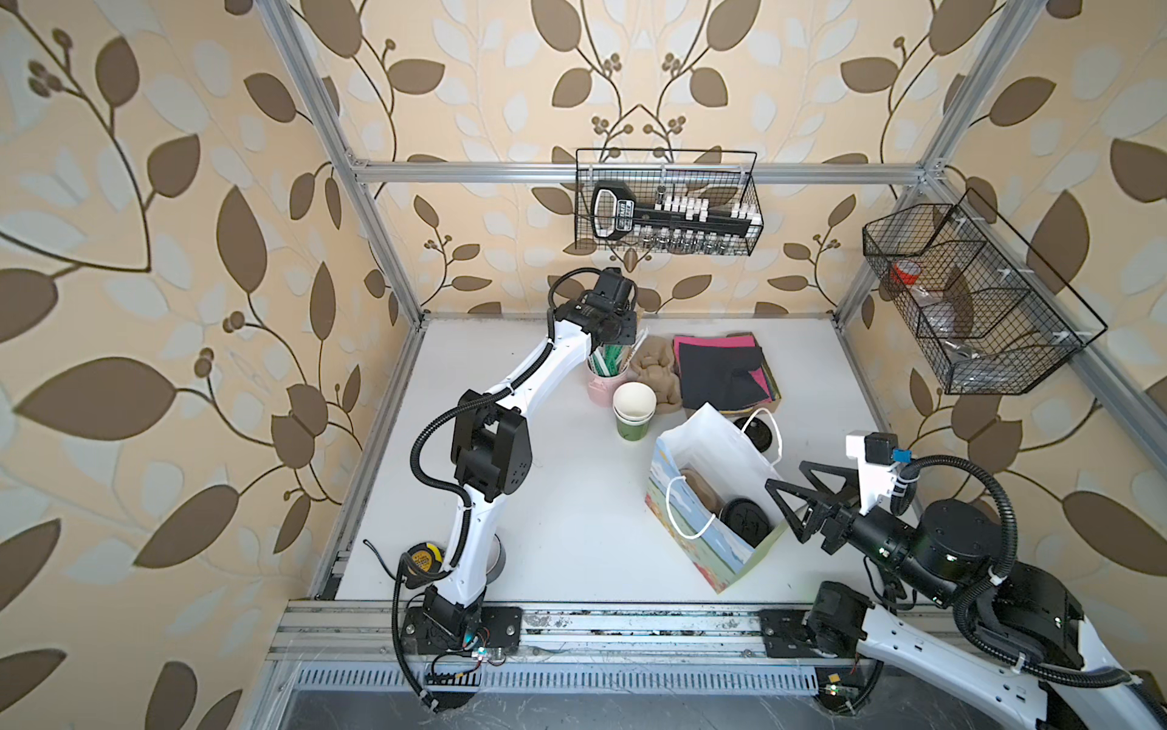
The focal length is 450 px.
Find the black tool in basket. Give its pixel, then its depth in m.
(614, 212), 0.855 m
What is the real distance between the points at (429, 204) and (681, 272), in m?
0.62
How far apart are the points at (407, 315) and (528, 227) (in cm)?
45.2
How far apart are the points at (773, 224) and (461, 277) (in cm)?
78.1
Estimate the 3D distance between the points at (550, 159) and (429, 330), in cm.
56.9
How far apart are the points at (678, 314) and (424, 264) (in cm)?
68.5
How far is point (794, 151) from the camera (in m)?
0.91
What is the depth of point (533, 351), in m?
0.63
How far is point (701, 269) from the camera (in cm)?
115.0
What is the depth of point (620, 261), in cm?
112.9
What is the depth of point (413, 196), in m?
0.99
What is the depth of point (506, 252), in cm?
110.3
